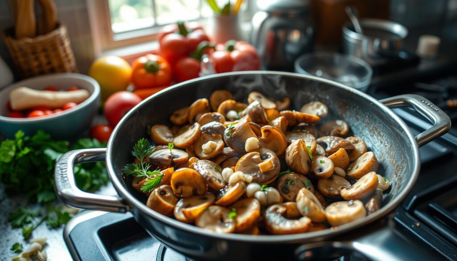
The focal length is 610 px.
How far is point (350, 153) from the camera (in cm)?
80.4
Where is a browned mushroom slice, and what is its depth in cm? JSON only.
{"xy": [285, 219], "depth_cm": 67.5}
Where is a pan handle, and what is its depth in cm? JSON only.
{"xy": [76, 193], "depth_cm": 66.2}
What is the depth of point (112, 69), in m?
1.071
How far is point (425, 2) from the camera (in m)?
1.339
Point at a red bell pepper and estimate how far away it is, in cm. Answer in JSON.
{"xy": [235, 57], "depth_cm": 110.4}
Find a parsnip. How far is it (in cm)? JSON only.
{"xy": [44, 97], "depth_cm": 95.0}
